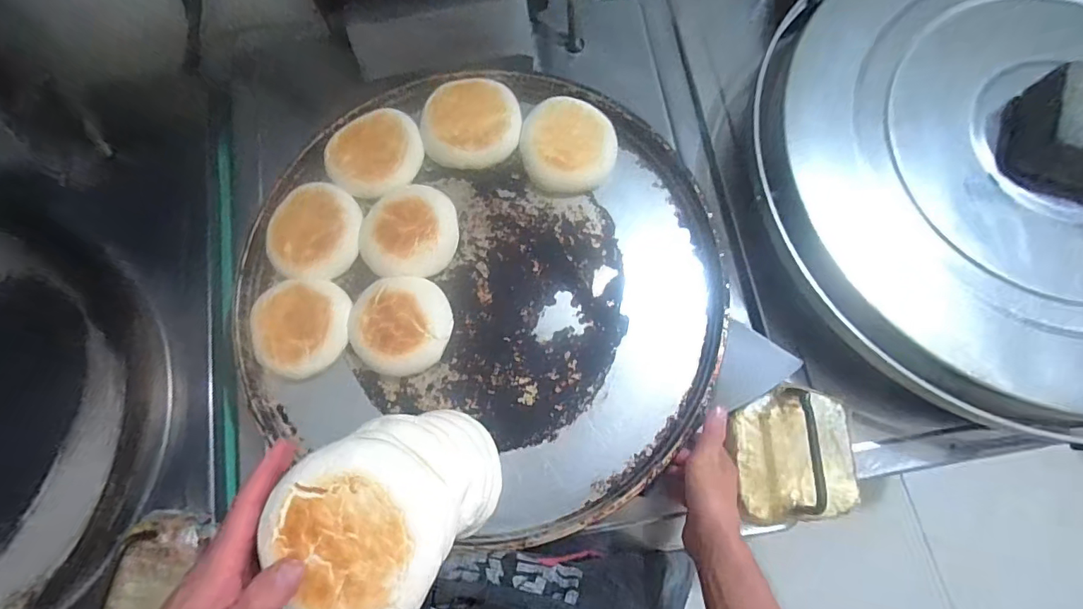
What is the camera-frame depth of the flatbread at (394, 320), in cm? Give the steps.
Edge pixels: (348, 324), (454, 324)
Real span across the line of sight ≈ 12.1 cm
Span in the image = 454 − 348 = 106 px
Focal length ≈ 490 px
Distance = focal length × real span ÷ span in the image = 490 × 12.1 ÷ 106 = 55.9 cm
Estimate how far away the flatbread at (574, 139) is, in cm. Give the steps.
Edge pixels: (518, 145), (618, 145)
Real span across the line of sight ≈ 11.9 cm
Span in the image = 618 − 518 = 100 px
Distance = focal length × real span ÷ span in the image = 490 × 11.9 ÷ 100 = 58.3 cm
